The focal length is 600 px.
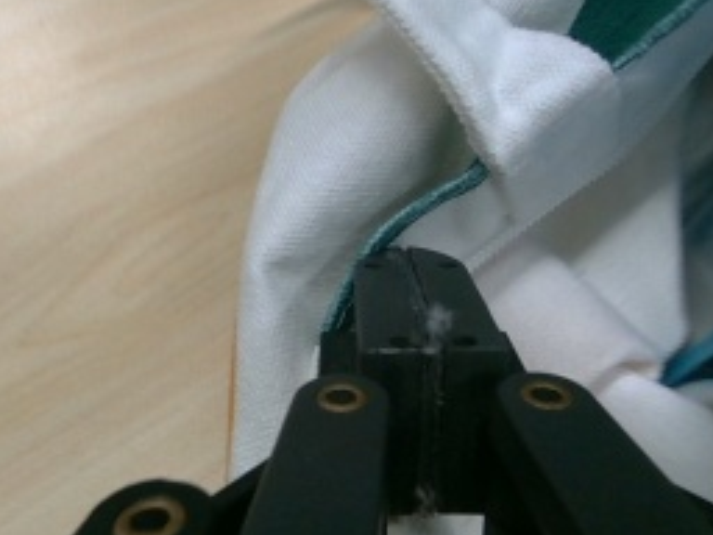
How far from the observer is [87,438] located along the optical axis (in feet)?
0.478

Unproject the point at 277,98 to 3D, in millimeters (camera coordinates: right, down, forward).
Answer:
(-26, -55, 194)

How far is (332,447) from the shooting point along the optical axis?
0.213 feet

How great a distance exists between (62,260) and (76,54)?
0.080 metres

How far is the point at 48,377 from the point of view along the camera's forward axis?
0.501 feet

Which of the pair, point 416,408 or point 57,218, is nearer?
point 416,408

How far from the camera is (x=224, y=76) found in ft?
0.650

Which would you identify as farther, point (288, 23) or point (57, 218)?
point (288, 23)

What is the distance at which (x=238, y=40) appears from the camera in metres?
0.206

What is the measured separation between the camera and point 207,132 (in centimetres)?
18.8

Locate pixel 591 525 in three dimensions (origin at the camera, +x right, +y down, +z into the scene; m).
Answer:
(0.021, 0.023, 0.053)

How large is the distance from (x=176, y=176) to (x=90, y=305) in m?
0.045

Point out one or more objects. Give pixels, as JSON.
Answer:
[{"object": "bag", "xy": [352, 174]}]

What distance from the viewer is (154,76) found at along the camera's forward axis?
0.199m

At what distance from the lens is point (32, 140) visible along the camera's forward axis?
0.187m

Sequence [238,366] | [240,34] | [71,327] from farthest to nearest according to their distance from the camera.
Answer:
[240,34] → [71,327] → [238,366]

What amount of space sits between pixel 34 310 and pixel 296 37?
121mm

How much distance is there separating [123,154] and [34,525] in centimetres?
10.5
